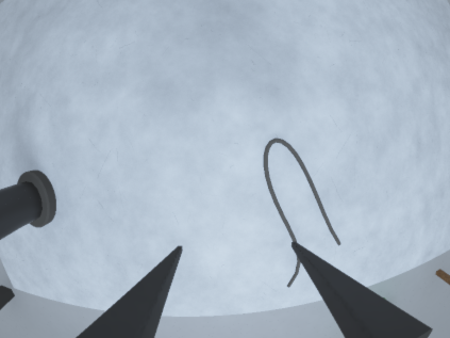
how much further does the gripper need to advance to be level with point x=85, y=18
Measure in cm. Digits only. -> 9.3
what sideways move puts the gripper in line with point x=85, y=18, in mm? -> left: 214
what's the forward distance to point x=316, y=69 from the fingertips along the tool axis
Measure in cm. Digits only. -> 10.0
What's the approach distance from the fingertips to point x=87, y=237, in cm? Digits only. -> 10.4
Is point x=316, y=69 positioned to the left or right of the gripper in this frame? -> right
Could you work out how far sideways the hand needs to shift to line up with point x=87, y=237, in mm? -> left: 211
